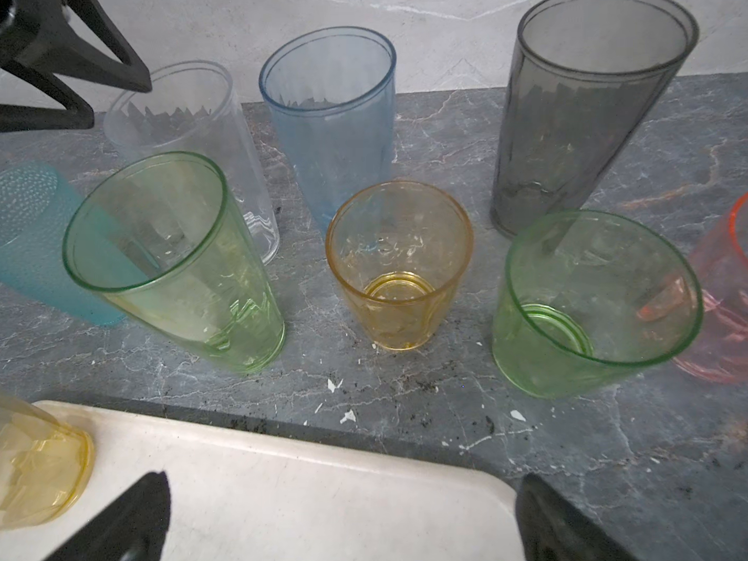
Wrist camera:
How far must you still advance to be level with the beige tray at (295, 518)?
That'd be 0.073 metres.

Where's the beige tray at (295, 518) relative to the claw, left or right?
The answer is left.

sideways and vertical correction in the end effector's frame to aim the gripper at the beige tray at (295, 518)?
The gripper should go 0.032 metres left and 0.128 metres down.

